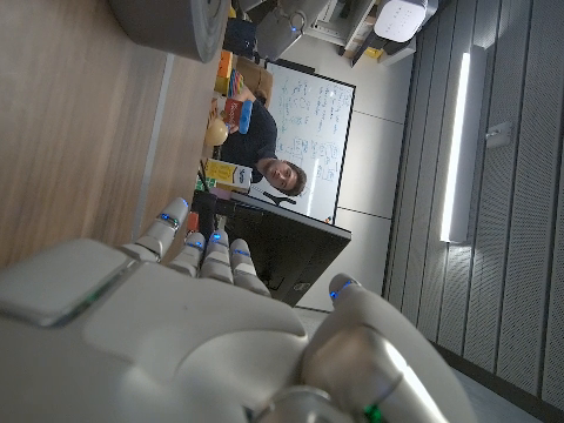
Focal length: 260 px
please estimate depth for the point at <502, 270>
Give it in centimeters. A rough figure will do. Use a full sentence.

The distance between the lens and the point at <502, 270> is 145 centimeters.

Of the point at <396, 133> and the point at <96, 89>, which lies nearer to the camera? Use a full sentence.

Between the point at <396, 133> and the point at <96, 89>, the one more in the foreground is the point at <96, 89>.

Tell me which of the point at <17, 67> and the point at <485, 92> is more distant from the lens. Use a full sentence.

Of the point at <17, 67> and the point at <485, 92>, the one sitting further away is the point at <485, 92>.

